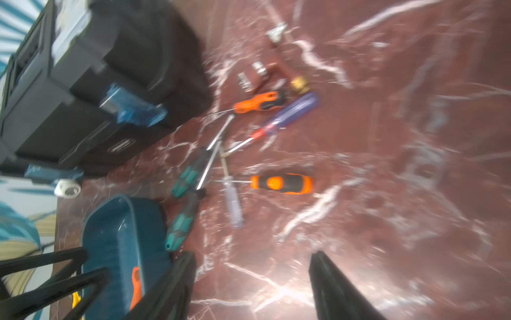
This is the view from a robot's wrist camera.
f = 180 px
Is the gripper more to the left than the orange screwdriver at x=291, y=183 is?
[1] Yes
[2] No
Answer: 1
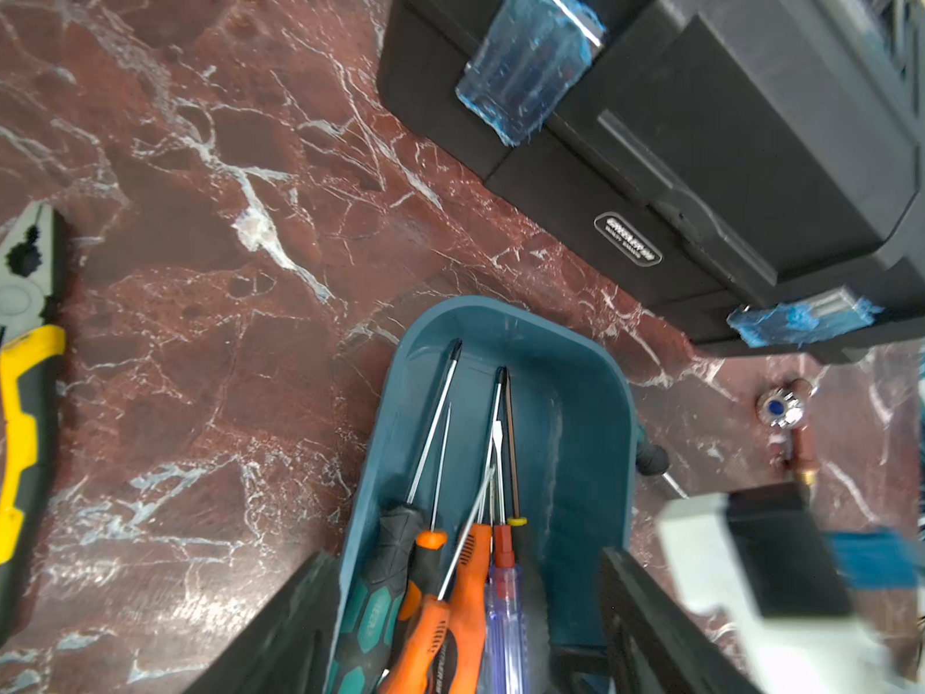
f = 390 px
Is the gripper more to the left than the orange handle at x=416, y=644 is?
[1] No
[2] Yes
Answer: 1
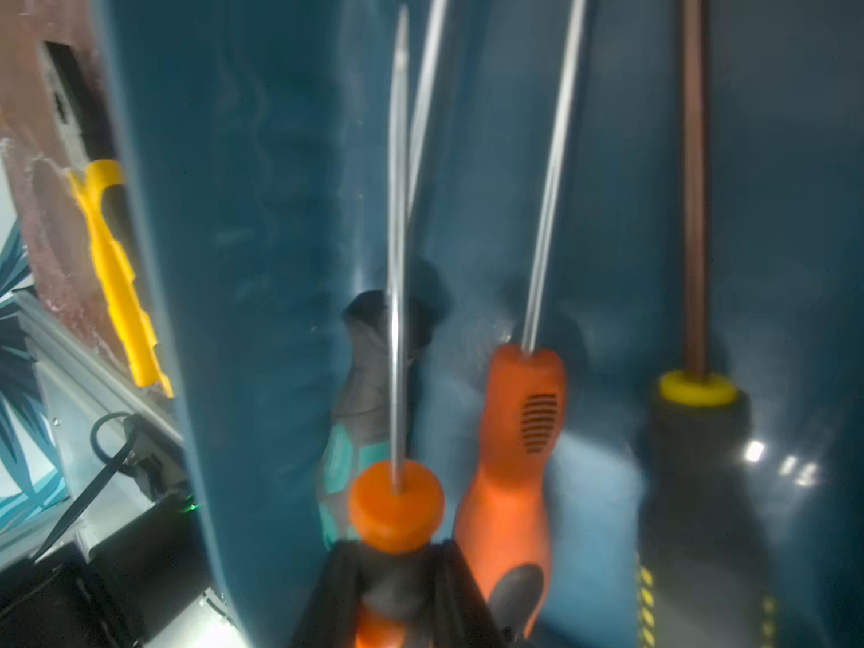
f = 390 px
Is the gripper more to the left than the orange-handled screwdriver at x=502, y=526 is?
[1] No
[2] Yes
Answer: 2
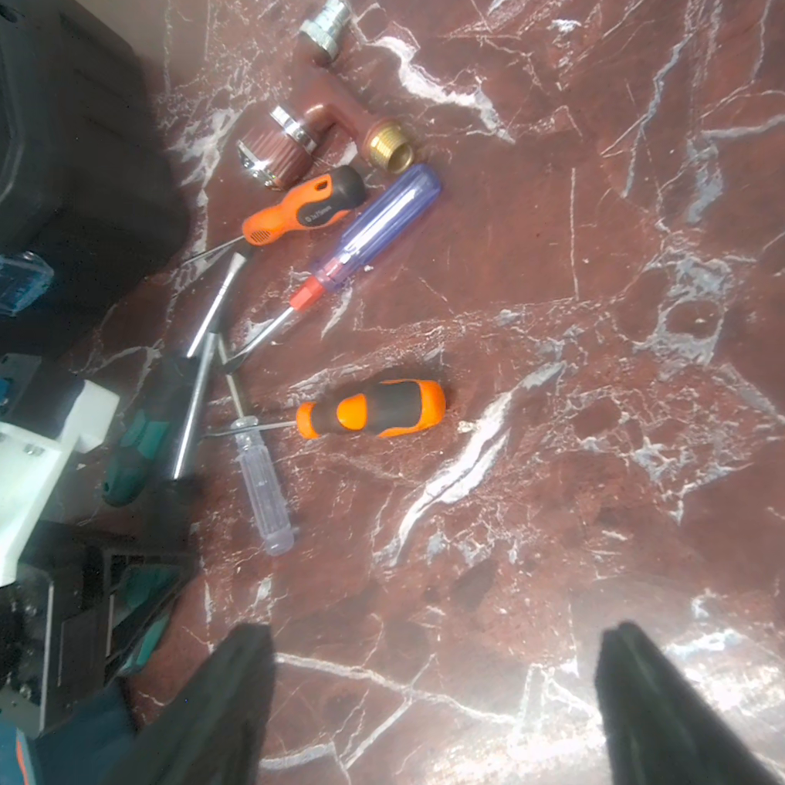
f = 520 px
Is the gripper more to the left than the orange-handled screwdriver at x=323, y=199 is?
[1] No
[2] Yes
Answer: 1
